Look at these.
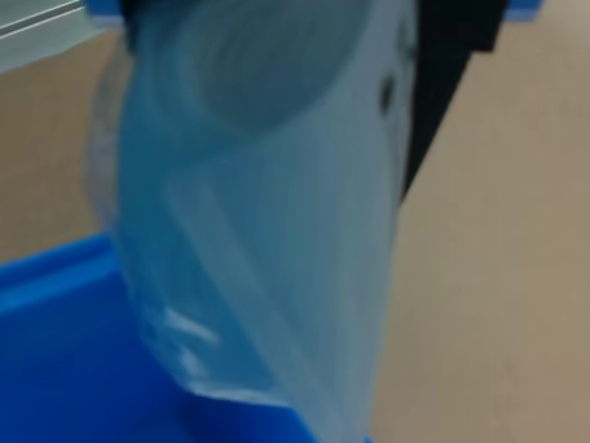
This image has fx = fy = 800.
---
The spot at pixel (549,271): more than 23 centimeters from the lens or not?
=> yep
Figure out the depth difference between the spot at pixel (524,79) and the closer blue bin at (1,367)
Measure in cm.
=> approx. 26.1 centimeters
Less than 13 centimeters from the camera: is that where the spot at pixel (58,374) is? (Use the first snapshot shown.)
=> nope
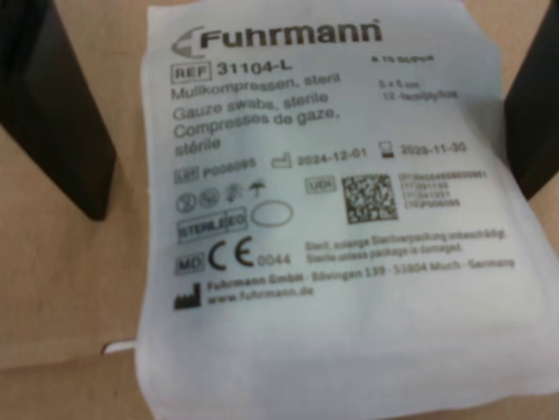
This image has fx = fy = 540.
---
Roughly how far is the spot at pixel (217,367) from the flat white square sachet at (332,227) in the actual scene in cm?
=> approx. 3.1 centimeters
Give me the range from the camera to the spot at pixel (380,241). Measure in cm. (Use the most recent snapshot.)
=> approx. 9.8 centimeters
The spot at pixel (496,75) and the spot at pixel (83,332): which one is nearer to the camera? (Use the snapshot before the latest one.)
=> the spot at pixel (83,332)
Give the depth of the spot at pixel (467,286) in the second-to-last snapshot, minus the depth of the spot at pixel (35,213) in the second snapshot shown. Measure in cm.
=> 30.0 centimeters
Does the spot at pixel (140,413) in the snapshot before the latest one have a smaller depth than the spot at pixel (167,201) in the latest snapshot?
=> nope
